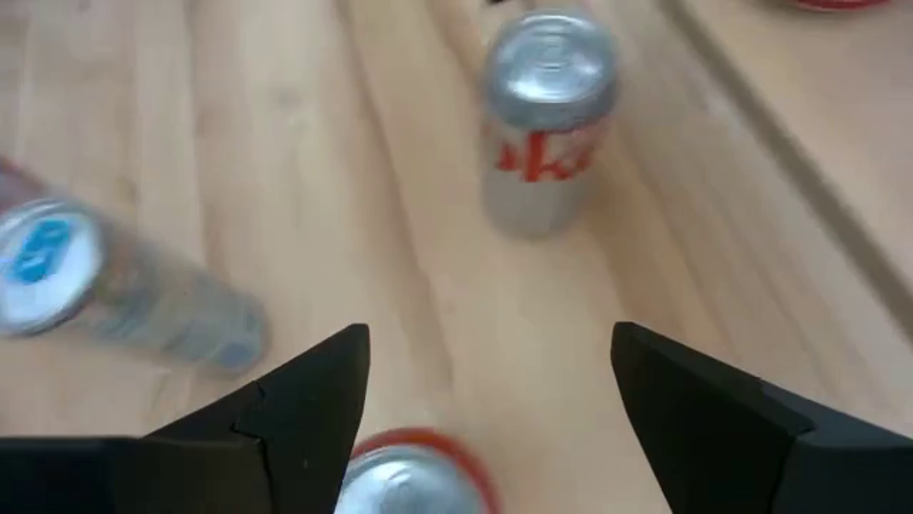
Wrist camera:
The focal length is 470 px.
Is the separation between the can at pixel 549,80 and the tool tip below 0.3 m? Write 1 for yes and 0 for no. 1
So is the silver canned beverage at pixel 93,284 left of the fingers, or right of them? Going by the photo, left.
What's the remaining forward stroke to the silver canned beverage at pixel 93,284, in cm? Estimated 5.4 cm.
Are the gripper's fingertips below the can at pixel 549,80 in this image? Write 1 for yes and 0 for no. 1.
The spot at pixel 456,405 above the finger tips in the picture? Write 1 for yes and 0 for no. 0.
